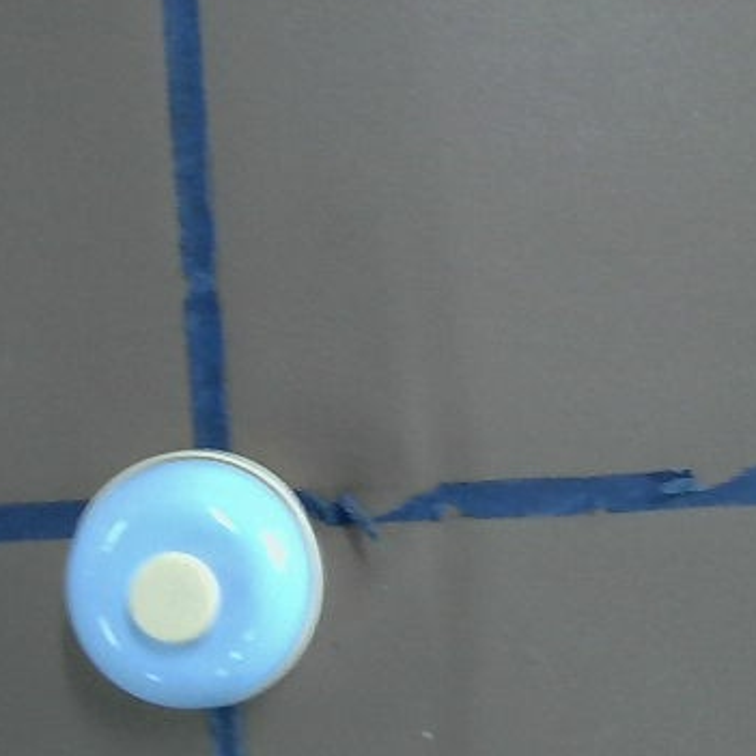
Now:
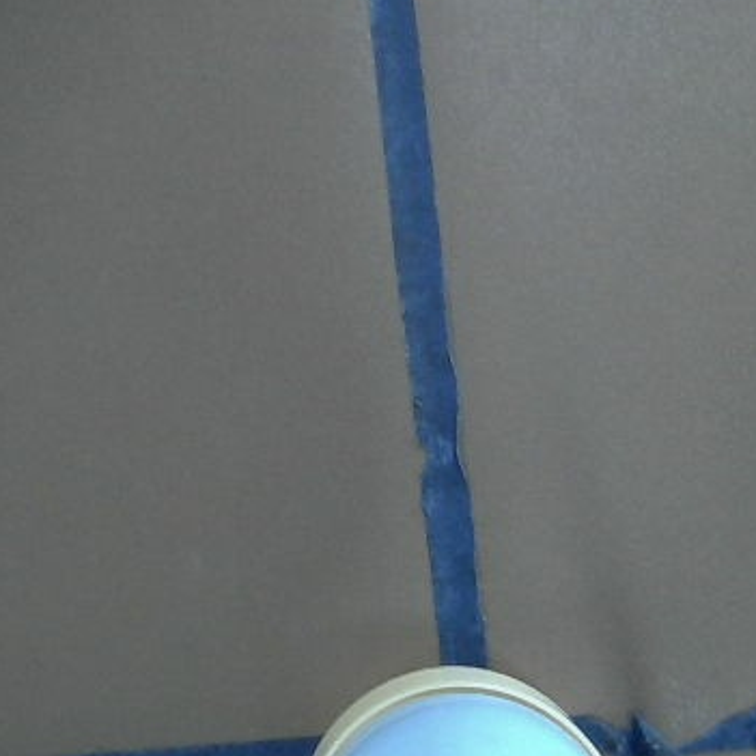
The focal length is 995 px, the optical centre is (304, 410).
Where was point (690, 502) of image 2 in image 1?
[393, 328]
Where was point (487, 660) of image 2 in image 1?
[229, 445]
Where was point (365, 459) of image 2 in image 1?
[141, 287]
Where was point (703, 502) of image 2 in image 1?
[403, 328]
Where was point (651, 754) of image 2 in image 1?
[351, 521]
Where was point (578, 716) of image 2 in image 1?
[297, 489]
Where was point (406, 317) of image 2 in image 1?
[178, 175]
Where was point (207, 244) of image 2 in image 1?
[24, 112]
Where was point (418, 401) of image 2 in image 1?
[185, 242]
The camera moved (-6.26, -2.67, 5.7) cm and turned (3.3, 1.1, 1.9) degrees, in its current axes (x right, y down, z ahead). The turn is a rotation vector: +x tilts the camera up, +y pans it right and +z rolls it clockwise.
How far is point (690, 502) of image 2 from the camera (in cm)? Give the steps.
In image 1: (393, 328)
Lens distortion: small
Without the rotation = (393, 328) rotated by (-3.3, -1.1, -1.9) degrees = (372, 383)
Disparity in x = 372 - 690 = -318 px
Pixels from centre = 372 - 304 = 68 px
Depth = (focal length * move right - pixels from centre * move ahead) / disparity = (995 * (-6.26) - 68 * 5.7) / (-318) = (-6228.7 - 387.6) / (-318) = -6616.3 / (-318) = 20.8 cm
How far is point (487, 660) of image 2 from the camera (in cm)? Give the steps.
In image 1: (229, 445)
Lens distortion: small
Without the rotation = (229, 445) rotated by (-3.3, -1.1, -1.9) degrees = (212, 505)
Disparity in x = 212 - 487 = -275 px
Pixels from centre = 212 - 304 = -92 px
Depth = (focal length * move right - pixels from centre * move ahead) / disparity = (995 * (-6.26) - (-92) * 5.7) / (-275) = (-6228.7 - (-524.4)) / (-275) = -5704.3 / (-275) = 20.7 cm
